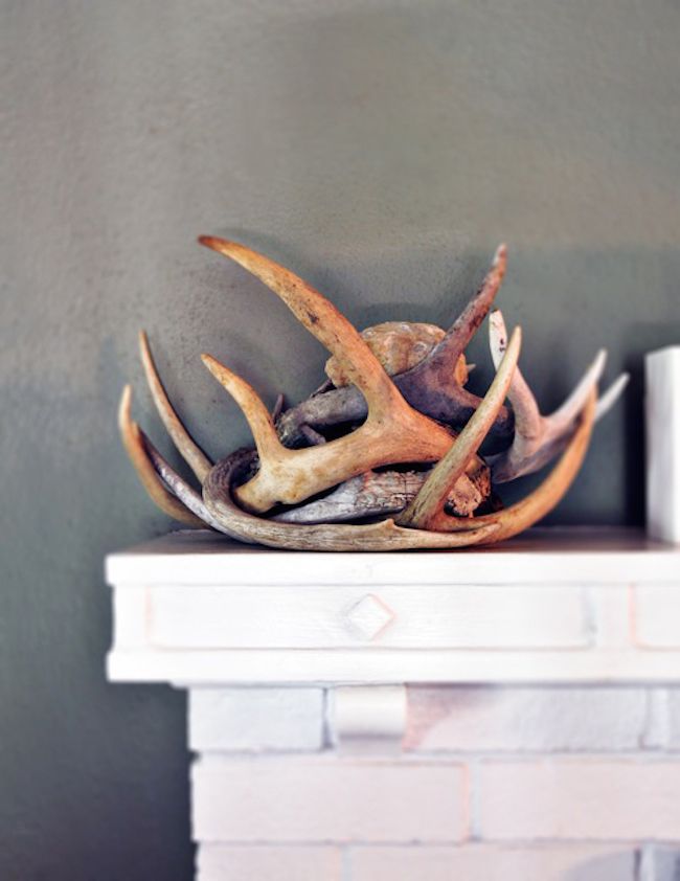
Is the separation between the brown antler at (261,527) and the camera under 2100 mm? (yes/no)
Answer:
yes
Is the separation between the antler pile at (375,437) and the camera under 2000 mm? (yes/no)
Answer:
yes
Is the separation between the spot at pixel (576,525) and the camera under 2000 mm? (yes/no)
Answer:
yes
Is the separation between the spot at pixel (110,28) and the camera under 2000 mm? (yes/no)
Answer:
yes
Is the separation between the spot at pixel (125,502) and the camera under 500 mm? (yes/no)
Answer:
no
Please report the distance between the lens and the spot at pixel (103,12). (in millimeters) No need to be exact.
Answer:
1092
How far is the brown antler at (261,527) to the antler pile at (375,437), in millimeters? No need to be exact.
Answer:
108
